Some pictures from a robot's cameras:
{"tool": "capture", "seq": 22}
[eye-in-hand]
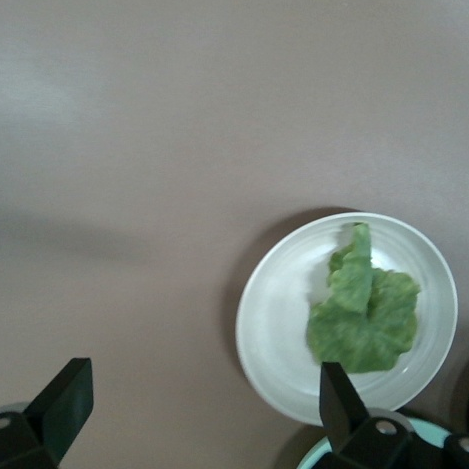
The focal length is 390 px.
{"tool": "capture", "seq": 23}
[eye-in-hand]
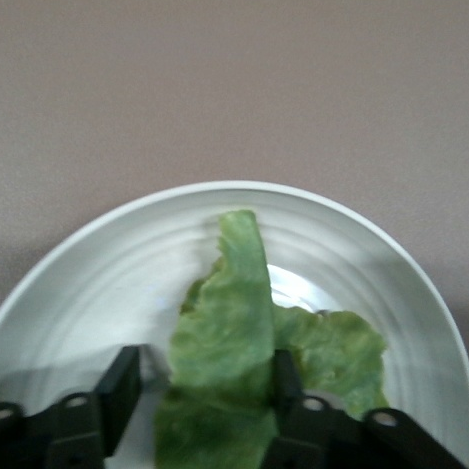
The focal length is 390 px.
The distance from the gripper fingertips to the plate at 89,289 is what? 6.2 centimeters.
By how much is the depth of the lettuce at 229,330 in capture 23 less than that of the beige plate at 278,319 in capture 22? 21.1 centimeters.
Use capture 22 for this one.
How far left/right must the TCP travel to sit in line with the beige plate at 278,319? Right by 5.3 centimeters.
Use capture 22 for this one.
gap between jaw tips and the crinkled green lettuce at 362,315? 22.2 centimeters.
